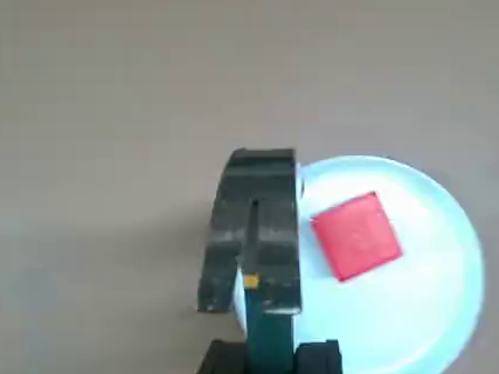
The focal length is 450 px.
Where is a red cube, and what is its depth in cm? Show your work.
Location: (355, 234)
Endpoints: (342, 203), (371, 269)
Apparent size = √((371 − 342)² + (269 − 203)²) = 72 px
Physical size ≈ 4.8 cm
Distance from the camera = focal length × physical size / apparent size = 450 × 4.8 / 72 = 30.0 cm
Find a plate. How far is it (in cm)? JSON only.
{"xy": [402, 318], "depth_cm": 34.5}
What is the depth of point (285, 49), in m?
0.346
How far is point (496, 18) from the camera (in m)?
0.349
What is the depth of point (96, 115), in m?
0.345
